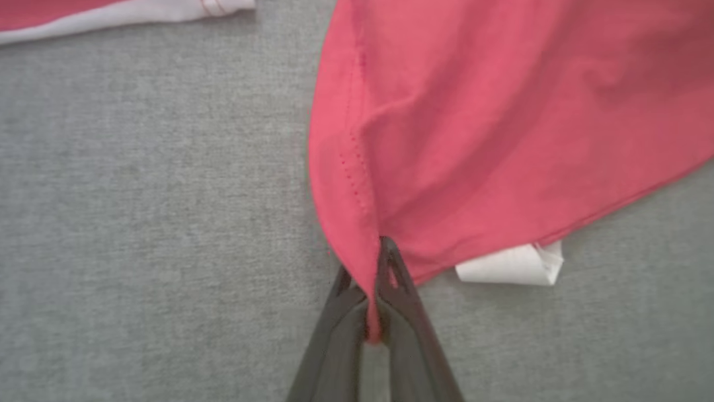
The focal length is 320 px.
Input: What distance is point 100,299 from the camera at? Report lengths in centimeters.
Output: 9.2
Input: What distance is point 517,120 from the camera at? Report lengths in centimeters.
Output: 11.6
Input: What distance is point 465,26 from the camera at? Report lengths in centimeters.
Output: 11.2
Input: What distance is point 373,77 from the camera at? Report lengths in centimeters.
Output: 11.3
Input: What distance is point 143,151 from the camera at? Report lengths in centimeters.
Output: 10.6
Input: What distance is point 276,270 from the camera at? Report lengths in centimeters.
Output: 10.1
